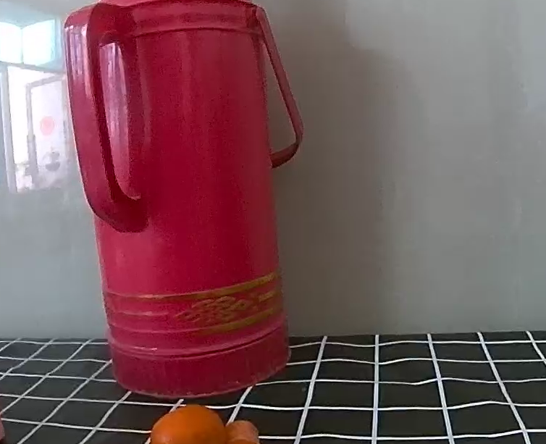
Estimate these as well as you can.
### How far is the point at (465, 117) away from the point at (172, 443)?
Options: 172.8 cm | 61.3 cm | 102.9 cm | 36.5 cm
36.5 cm

### Range to the point at (140, 282)?
Options: 9.2 cm | 74.9 cm | 18.5 cm | 37.2 cm
37.2 cm

### Compute the depth of the point at (465, 117) in camera coordinates.
Options: 77.5 cm | 130.5 cm | 46.0 cm | 27.3 cm
46.0 cm

